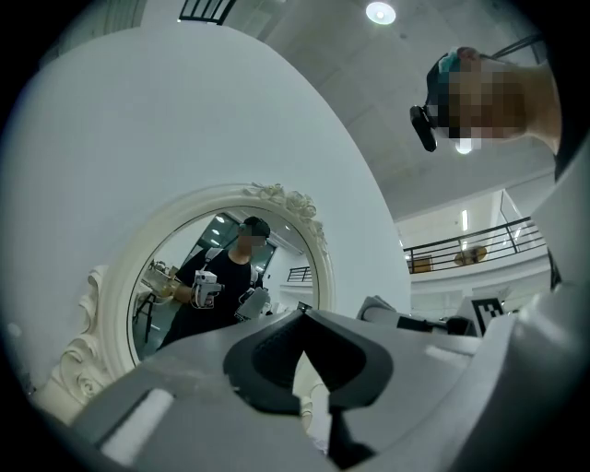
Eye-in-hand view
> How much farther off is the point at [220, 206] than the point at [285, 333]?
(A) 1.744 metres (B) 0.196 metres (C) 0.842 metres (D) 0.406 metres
(B) 0.196 metres
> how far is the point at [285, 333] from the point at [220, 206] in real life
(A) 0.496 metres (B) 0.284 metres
(B) 0.284 metres
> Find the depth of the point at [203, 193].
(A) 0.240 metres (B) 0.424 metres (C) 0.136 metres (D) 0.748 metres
(A) 0.240 metres
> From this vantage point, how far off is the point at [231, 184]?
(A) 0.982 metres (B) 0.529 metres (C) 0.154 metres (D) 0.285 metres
(D) 0.285 metres
